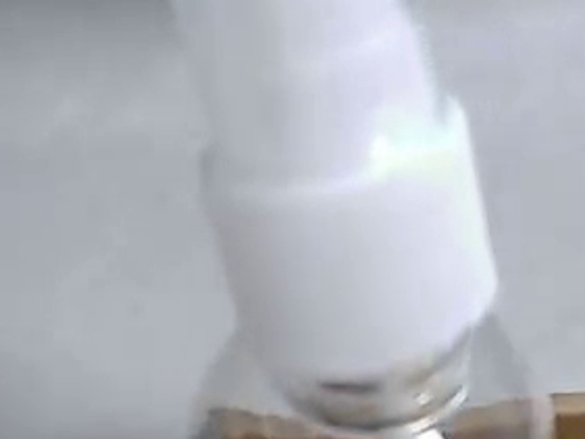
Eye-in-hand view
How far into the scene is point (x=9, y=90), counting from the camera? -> 29.2 cm.
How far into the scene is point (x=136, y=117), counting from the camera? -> 28.0 cm.
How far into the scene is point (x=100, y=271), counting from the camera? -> 23.6 cm.
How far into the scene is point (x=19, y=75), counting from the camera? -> 29.7 cm.
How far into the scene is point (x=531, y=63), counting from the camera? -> 29.4 cm.
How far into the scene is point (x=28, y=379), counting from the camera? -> 21.4 cm.
